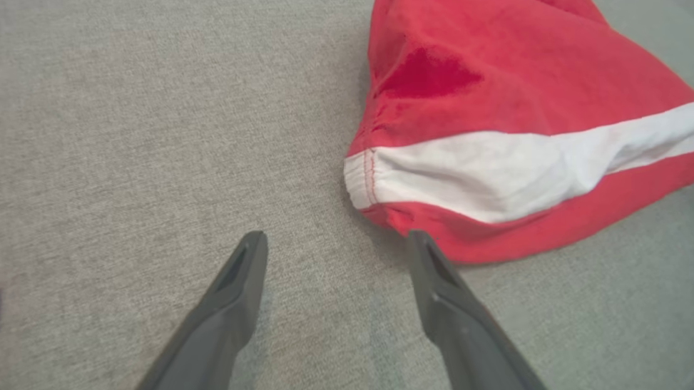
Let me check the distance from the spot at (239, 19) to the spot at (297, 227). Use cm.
13.7 cm

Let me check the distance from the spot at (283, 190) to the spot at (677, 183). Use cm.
22.6 cm

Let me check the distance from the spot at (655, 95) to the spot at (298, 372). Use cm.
23.5 cm

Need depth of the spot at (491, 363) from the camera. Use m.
0.062 m

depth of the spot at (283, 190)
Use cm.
15.3 cm

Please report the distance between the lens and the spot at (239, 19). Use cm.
20.6 cm

